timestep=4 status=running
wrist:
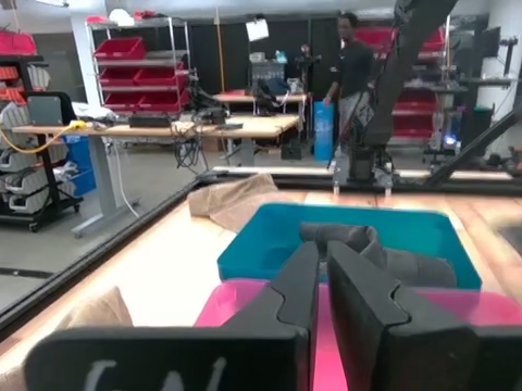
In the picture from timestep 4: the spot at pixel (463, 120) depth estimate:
3.34 meters
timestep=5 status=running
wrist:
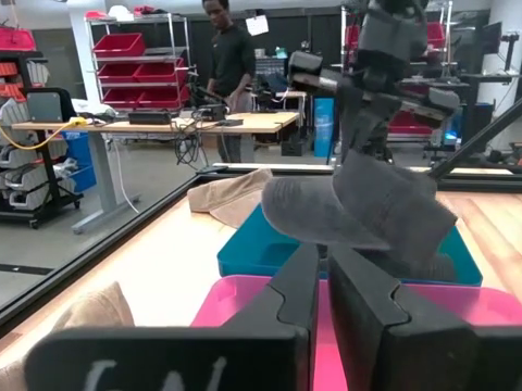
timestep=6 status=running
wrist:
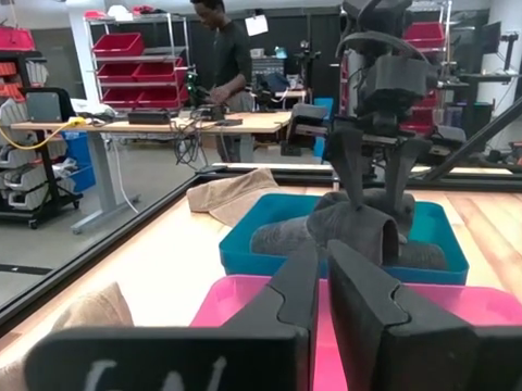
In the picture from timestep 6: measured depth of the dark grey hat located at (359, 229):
0.34 meters
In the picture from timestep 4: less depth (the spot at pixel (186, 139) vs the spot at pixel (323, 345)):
the spot at pixel (323, 345)
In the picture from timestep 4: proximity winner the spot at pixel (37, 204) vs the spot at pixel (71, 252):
the spot at pixel (71, 252)
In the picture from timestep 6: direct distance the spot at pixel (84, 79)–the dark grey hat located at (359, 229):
5.97 meters
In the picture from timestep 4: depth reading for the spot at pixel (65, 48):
5.16 meters
